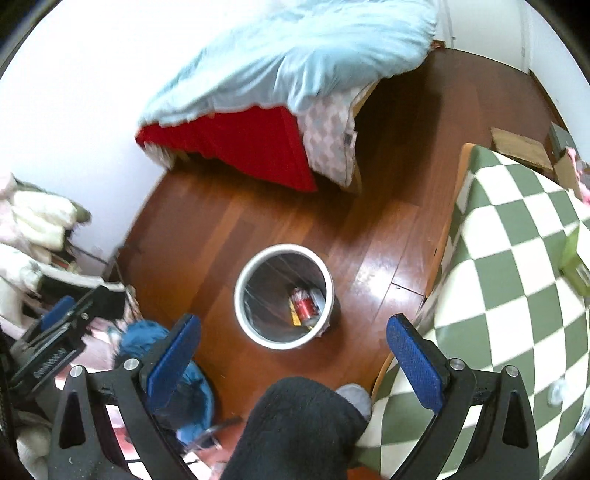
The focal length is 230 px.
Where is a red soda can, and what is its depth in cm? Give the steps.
Location: (306, 309)
Edges: (296, 287), (311, 320)
Span in pixels = √((311 − 296)² + (320 − 287)²) = 36 px
Physical span ≈ 10.7 cm
Distance from the camera = focal length × physical span ÷ span in pixels = 230 × 10.7 ÷ 36 = 68.4 cm
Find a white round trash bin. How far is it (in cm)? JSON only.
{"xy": [267, 280], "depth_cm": 60.6}
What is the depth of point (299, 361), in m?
0.67
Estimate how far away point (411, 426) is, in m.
0.18
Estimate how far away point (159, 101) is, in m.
0.85
